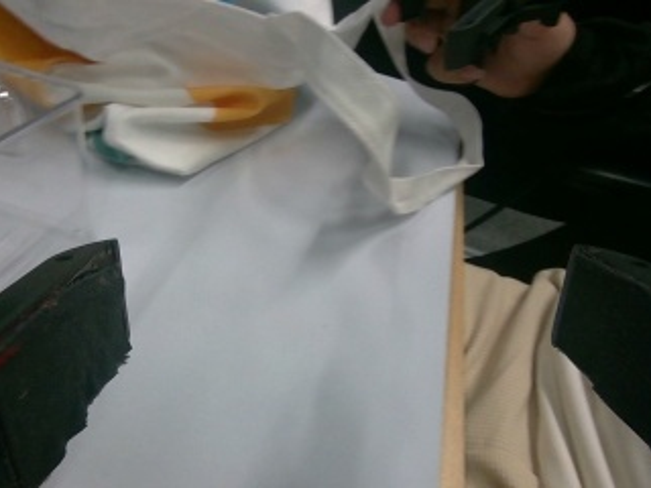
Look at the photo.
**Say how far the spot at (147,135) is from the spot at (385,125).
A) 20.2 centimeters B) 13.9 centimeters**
B

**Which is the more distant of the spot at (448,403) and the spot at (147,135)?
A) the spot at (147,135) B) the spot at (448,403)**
A

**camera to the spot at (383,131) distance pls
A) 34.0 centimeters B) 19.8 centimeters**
B

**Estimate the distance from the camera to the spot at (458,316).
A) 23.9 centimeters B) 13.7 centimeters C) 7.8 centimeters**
A

